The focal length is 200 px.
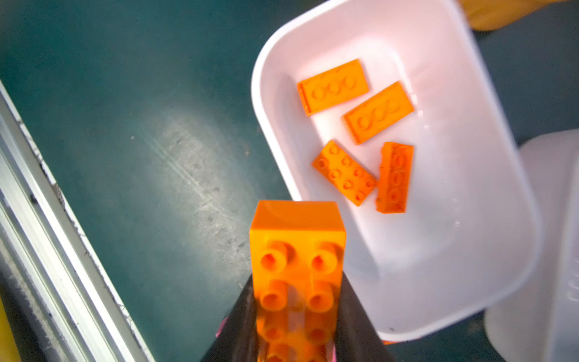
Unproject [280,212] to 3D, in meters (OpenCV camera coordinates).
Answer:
(-0.004, 0.016, 0.077)

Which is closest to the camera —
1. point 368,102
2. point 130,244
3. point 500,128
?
point 500,128

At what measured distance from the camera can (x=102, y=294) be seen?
0.225 m

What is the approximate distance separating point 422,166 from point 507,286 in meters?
0.108

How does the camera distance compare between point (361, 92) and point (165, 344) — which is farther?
point (165, 344)

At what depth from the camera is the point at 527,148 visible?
20.4cm

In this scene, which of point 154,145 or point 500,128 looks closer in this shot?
point 500,128

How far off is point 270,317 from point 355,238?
6.60 inches

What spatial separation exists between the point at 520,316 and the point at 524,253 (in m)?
0.125

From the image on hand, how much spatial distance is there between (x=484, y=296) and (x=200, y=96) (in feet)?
0.992

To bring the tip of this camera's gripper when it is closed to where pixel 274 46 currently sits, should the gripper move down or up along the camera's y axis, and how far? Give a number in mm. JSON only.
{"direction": "up", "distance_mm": 136}

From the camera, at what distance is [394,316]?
172 millimetres

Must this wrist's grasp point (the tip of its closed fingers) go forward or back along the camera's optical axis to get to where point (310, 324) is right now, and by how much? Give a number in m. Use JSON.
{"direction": "back", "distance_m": 0.020}

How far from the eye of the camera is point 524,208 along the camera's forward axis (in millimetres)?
157

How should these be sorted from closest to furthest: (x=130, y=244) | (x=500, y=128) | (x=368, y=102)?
(x=500, y=128) < (x=368, y=102) < (x=130, y=244)

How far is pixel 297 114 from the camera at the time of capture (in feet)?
0.687

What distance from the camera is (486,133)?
163mm

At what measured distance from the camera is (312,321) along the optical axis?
0.243 feet

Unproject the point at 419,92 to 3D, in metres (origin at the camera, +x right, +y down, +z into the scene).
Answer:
(0.130, -0.071, 0.206)

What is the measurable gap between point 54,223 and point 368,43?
37.8 cm

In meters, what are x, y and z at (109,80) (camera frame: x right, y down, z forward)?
(-0.193, -0.086, 0.215)

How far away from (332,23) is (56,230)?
0.344 m

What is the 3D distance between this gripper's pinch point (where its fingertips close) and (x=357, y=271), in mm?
154

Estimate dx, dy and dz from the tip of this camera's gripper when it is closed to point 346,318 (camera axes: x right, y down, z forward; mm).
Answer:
(20, -1, -23)

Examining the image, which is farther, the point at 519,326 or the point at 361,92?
the point at 519,326

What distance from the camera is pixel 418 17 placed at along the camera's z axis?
0.168 m

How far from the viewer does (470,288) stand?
0.167 meters
